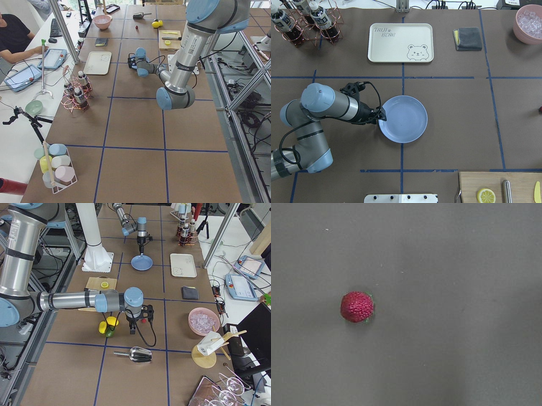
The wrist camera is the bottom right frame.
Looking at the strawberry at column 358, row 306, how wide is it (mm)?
32 millimetres
